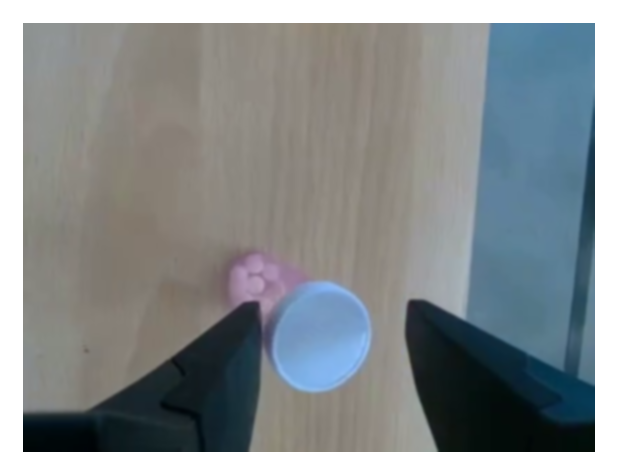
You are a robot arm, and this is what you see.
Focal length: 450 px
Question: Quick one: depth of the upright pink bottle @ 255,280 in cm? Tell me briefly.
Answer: Its depth is about 16.2 cm.

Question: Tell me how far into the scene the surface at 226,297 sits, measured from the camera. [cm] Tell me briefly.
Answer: About 15.9 cm.

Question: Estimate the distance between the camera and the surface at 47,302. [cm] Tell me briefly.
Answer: I'd estimate 14.0 cm.

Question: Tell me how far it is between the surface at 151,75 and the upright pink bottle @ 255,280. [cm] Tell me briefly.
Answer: Around 7.6 cm.

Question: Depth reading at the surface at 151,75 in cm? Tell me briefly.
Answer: That's 14.1 cm.

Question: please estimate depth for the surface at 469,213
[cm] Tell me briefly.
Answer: Maybe 19.1 cm.

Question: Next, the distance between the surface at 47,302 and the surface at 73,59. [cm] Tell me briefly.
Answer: It comes to 7.5 cm.

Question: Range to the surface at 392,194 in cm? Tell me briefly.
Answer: 17.7 cm, roughly.

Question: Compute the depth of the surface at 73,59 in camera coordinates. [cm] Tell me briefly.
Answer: 13.3 cm from the camera.

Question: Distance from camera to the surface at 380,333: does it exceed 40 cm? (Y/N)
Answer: N.

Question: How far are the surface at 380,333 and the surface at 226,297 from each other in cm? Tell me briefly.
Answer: Close to 6.6 cm.

